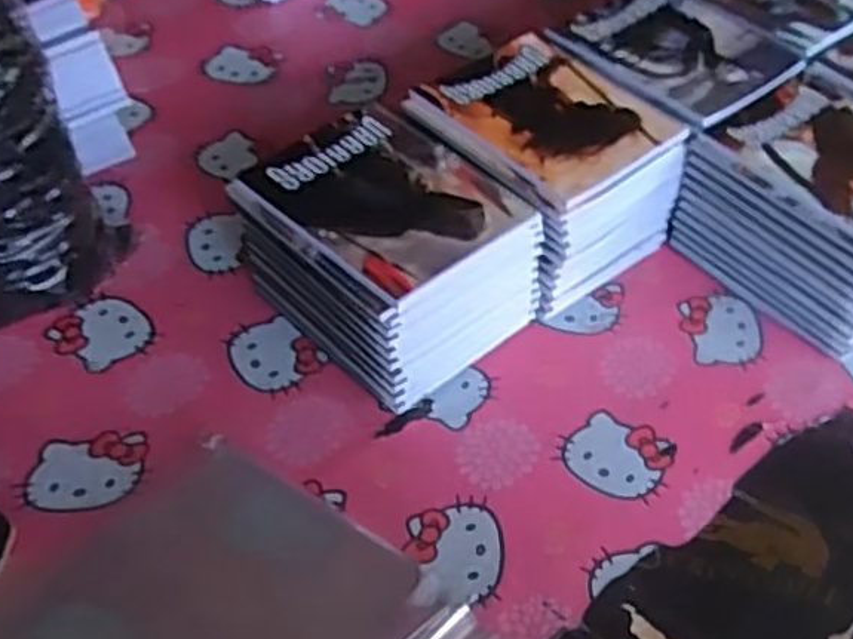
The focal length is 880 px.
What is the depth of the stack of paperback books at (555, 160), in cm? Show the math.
Edge pixels: (498, 48), (639, 262)
Real size: about 23.7 cm
Size in the image = sqrt((639 - 498)^2 + (262 - 48)^2) = 256 px
Depth = focal length * real size / size in the image = 880 * 23.7 / 256 = 81.5 cm
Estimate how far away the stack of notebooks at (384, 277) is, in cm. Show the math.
Edge pixels: (280, 151), (496, 349)
Real size: about 24.7 cm
Size in the image = sqrt((496 - 280)^2 + (349 - 151)^2) = 293 px
Depth = focal length * real size / size in the image = 880 * 24.7 / 293 = 74.2 cm
